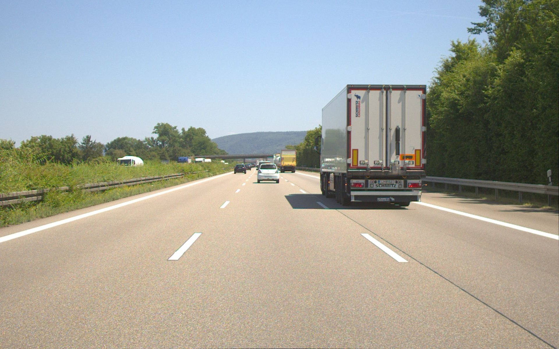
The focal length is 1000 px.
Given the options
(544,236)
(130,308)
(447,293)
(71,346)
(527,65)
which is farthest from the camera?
(527,65)

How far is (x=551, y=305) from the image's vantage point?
10.8 metres

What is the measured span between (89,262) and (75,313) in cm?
494

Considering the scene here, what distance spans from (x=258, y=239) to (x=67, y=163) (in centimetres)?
1372

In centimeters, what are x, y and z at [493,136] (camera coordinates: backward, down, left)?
(-5358, -185, -1160)

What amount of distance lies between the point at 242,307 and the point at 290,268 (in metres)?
4.07

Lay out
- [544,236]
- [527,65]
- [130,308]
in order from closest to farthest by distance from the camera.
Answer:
[130,308]
[544,236]
[527,65]

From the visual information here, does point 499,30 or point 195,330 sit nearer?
point 195,330

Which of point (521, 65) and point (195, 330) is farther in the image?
point (521, 65)

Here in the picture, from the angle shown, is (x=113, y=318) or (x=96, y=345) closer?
(x=96, y=345)

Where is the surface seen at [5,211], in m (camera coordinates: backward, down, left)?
(-24.12, 0.97, 6.58)

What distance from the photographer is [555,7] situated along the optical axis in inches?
1725

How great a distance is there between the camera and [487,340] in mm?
8562

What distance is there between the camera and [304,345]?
27.2 ft

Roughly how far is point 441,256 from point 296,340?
817 cm

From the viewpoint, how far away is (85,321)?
374 inches

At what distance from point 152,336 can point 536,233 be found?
48.9 feet

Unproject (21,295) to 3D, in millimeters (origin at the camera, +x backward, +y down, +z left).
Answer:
(-11269, 1401, 2893)

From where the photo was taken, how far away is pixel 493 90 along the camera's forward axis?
51935mm

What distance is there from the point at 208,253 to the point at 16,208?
10.5 metres

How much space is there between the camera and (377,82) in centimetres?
3138

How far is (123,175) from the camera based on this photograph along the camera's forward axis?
43090mm

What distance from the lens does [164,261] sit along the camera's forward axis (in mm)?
15090
